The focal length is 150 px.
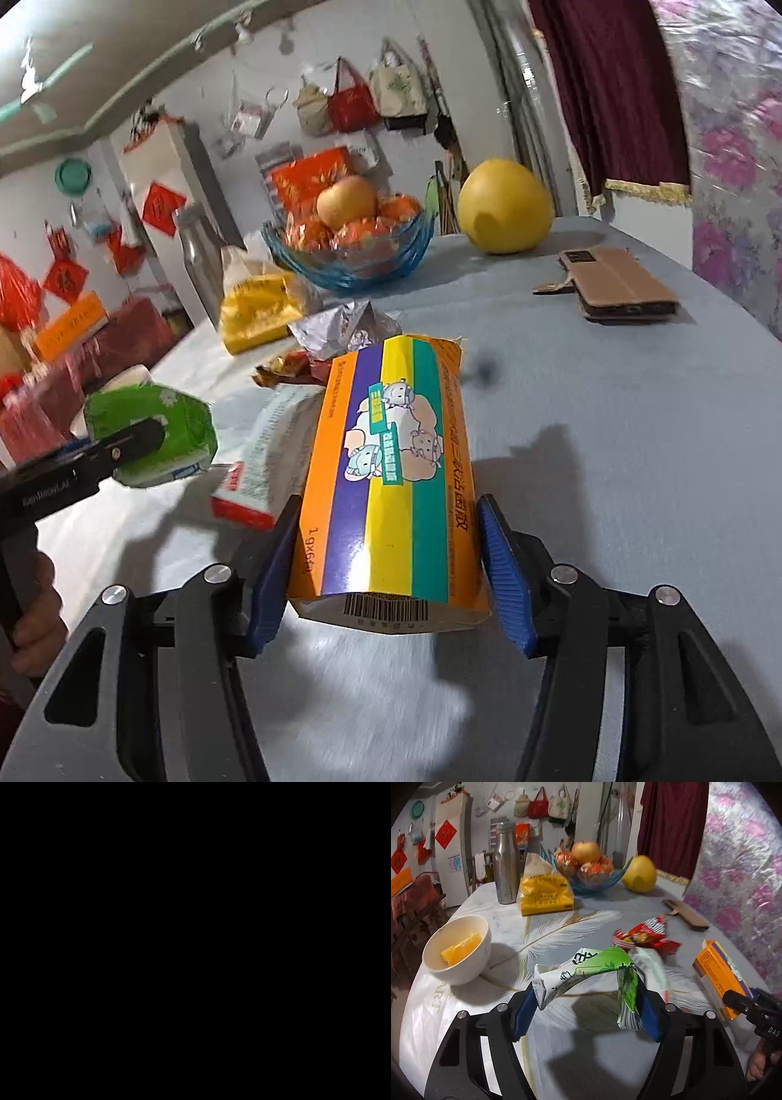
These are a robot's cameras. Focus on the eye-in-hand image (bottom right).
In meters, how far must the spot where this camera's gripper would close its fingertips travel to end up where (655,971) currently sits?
0.090

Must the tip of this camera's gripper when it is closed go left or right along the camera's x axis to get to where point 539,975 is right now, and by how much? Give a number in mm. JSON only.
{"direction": "left", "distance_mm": 31}

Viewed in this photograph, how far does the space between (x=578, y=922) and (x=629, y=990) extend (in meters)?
0.216

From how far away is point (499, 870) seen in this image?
0.297m

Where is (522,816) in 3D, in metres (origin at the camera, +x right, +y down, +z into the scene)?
(-0.908, -1.697, 1.438)

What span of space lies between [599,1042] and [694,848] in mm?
788

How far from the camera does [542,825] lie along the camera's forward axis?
164.9cm

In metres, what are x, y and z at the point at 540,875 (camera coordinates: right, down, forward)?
(-0.103, -0.139, 0.298)

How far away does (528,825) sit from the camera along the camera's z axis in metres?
1.376

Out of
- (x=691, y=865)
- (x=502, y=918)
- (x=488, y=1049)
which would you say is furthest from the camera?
(x=691, y=865)

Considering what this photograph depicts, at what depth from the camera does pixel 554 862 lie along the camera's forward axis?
0.333m

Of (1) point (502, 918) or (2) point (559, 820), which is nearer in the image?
(1) point (502, 918)

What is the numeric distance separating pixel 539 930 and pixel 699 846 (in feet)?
2.489

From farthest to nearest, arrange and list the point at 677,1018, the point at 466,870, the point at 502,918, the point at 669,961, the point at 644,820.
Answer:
1. the point at 466,870
2. the point at 644,820
3. the point at 502,918
4. the point at 669,961
5. the point at 677,1018

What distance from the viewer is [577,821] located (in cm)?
163.4

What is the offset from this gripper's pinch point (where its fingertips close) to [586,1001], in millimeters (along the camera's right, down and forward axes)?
(0, 40, 38)

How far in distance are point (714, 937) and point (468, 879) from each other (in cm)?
256.7

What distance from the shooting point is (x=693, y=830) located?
42.9 centimetres

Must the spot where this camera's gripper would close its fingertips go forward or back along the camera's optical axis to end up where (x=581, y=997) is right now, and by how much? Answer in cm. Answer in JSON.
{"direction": "forward", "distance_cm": 4.2}

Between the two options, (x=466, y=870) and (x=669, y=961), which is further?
(x=466, y=870)

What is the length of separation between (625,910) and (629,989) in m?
0.296

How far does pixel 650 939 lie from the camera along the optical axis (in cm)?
19.3

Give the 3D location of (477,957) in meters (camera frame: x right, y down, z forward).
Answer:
(-0.127, 0.022, 0.141)

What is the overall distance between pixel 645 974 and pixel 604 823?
229.4cm

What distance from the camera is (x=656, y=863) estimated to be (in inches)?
32.37

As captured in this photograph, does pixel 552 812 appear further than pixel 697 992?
Yes

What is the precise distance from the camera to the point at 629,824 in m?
1.089
